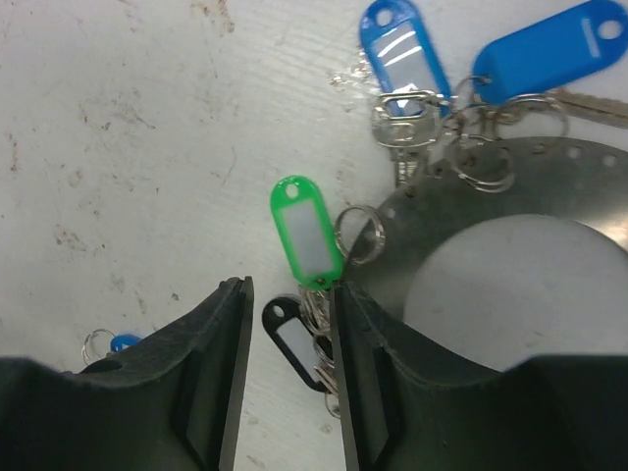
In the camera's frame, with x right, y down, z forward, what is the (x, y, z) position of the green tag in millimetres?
(-1, -14, 177)

